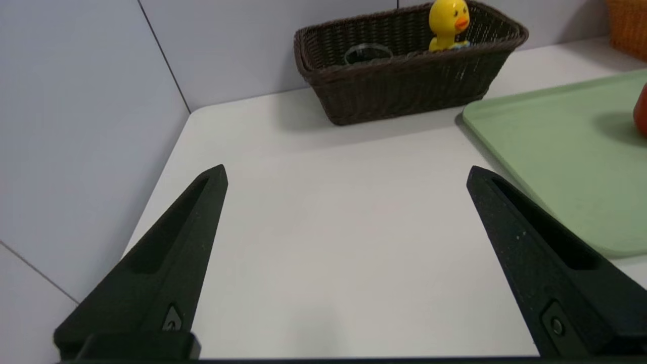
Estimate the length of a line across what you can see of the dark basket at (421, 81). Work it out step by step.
True size ≈ 27.0 cm
Opposite edges: (305, 78), (525, 40)
Size in the image = √((525 - 305)² + (78 - 40)²) = 223 px
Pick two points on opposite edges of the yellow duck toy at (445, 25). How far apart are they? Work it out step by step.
True size ≈ 5.3 cm
Opposite edges: (429, 25), (468, 25)
Size in the image = 468 - 429 = 39 px
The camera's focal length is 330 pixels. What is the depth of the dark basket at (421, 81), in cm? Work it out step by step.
Distance = focal length · true size / size in the image = 330 · 27.0 / 223 = 40.0 cm
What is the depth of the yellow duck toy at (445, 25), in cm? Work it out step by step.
Distance = focal length · true size / size in the image = 330 · 5.3 / 39 = 44.8 cm
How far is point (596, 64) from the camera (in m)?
0.510
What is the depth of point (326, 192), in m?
0.382
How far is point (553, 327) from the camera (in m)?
0.078
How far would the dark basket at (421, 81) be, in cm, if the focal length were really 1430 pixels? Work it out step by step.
Distance = focal length · true size / size in the image = 1430 · 27.0 / 223 = 173.1 cm
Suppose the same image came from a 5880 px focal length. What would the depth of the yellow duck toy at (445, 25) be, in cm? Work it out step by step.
Distance = focal length · true size / size in the image = 5880 · 5.3 / 39 = 799.1 cm
